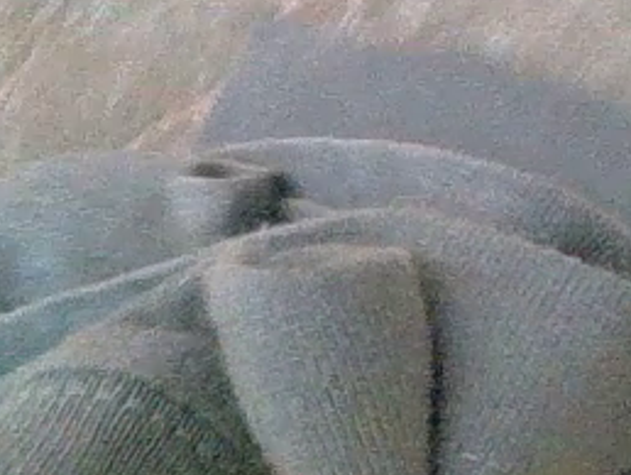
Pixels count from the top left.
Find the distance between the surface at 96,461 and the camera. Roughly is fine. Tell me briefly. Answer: Looking through the camera, the surface at 96,461 is about 0.09 m away.
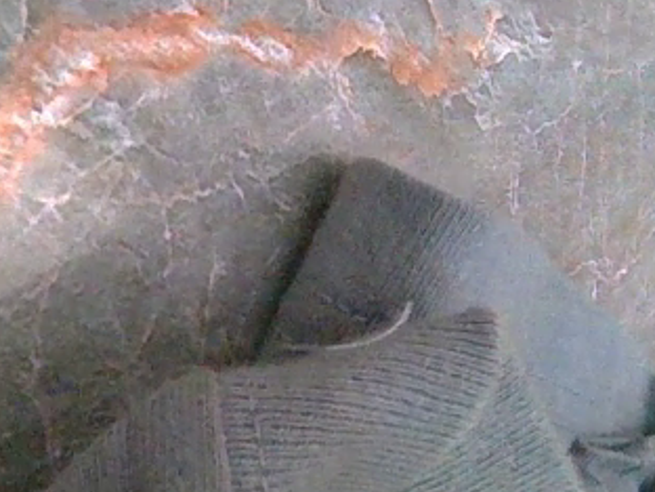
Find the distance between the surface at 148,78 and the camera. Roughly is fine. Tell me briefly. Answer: Looking through the camera, the surface at 148,78 is about 0.08 m away.
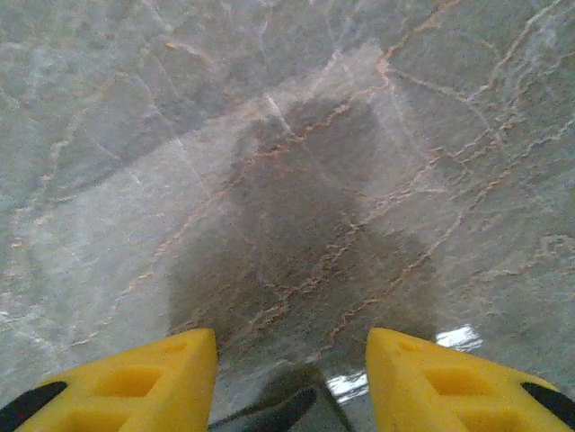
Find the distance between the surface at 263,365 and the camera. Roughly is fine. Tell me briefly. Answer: Looking through the camera, the surface at 263,365 is about 0.09 m away.
